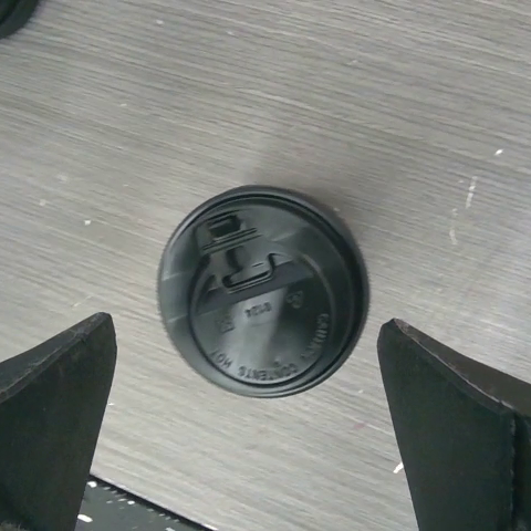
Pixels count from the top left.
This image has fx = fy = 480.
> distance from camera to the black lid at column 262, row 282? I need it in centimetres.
The black lid at column 262, row 282 sits about 18.9 cm away.
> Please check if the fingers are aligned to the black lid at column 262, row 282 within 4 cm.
Yes.
